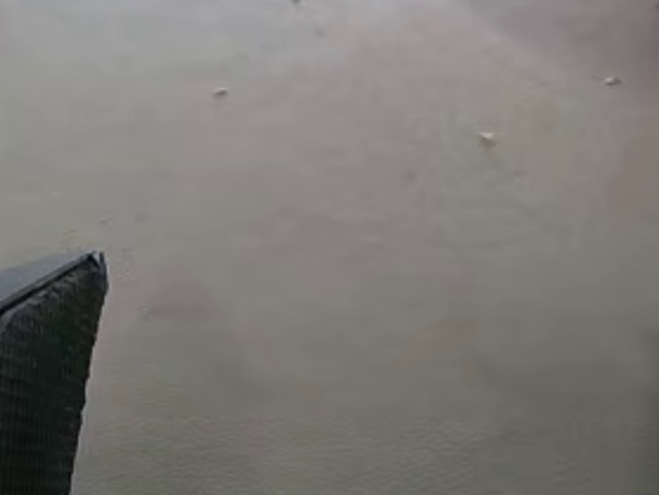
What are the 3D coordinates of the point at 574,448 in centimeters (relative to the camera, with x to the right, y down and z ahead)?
(2.8, 2.3, 11.0)

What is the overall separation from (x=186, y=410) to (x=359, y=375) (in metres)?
0.02

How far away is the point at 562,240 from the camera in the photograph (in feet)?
0.44

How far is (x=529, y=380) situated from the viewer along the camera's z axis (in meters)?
0.12

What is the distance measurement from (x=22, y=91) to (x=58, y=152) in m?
0.02

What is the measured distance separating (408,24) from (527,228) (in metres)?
0.06

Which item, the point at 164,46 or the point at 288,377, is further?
the point at 164,46

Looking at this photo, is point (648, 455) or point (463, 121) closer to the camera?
point (648, 455)

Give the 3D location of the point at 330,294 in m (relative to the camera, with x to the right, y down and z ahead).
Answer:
(0.000, 0.006, 0.130)

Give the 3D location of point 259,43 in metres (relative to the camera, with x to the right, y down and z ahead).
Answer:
(-0.013, -0.039, 0.179)

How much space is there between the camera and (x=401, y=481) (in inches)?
4.28

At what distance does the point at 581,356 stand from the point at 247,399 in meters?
0.04

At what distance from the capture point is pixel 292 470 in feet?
0.36

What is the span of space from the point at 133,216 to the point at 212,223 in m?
0.01

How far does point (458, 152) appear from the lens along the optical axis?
152 mm

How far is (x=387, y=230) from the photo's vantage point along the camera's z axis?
13.9 cm

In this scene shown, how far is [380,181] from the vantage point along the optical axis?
147 millimetres

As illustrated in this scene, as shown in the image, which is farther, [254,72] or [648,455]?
[254,72]

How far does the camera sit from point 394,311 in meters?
0.13

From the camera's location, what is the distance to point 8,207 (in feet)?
0.49
